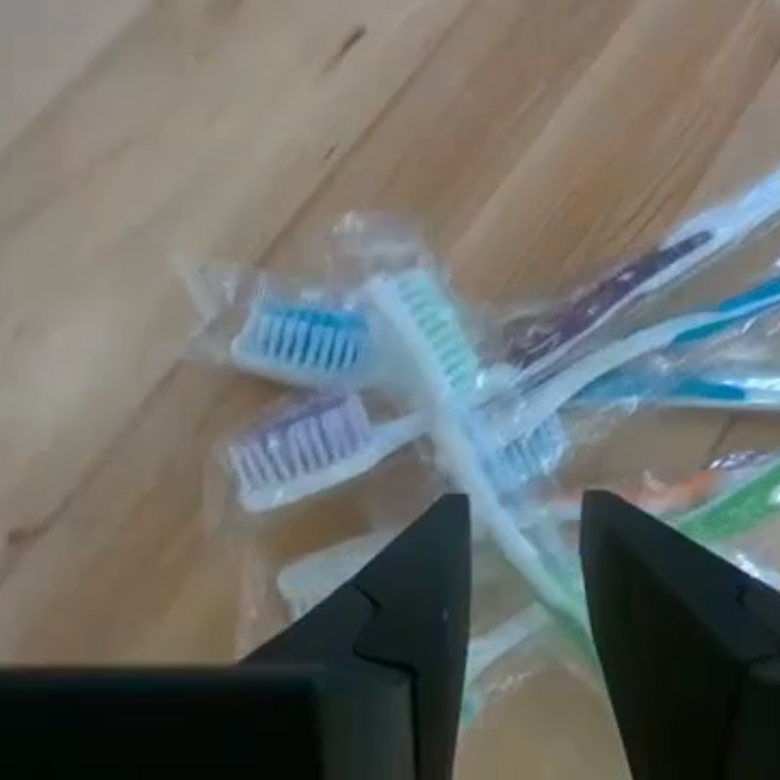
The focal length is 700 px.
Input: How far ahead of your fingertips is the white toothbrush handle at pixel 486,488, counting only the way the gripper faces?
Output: 4.4 centimetres
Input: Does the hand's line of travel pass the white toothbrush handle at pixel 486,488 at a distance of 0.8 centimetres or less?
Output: no
